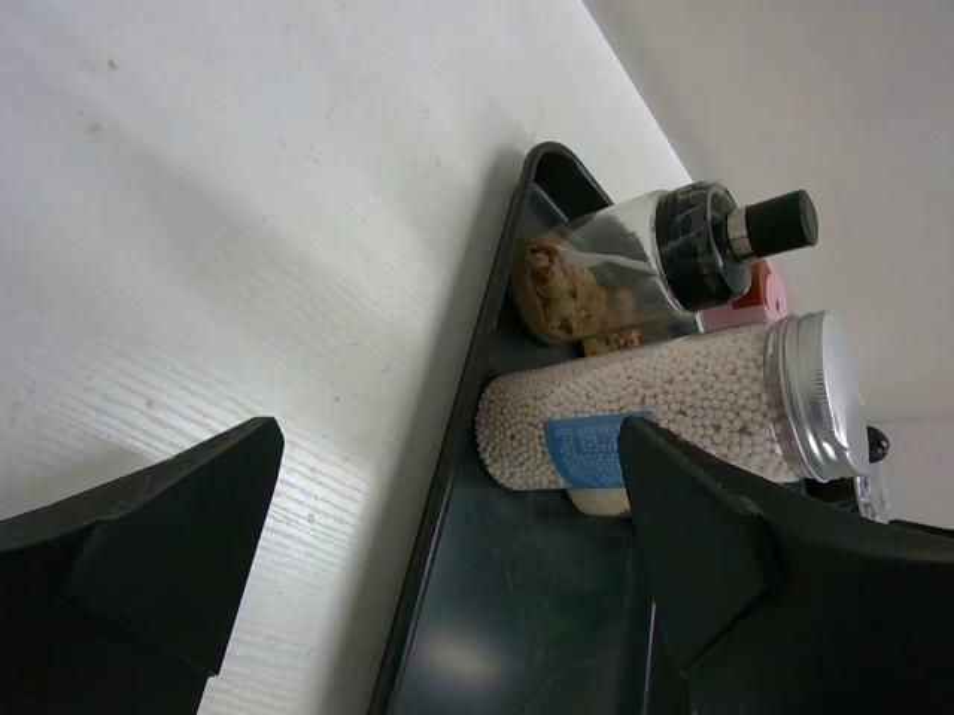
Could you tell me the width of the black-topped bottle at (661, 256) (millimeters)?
around 62 mm
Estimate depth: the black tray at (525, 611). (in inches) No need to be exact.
around 11 in
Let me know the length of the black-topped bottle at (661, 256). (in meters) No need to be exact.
around 0.14 m
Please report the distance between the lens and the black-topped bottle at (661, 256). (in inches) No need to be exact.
around 10 in
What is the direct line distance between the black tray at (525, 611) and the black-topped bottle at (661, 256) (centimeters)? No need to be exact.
around 18 cm
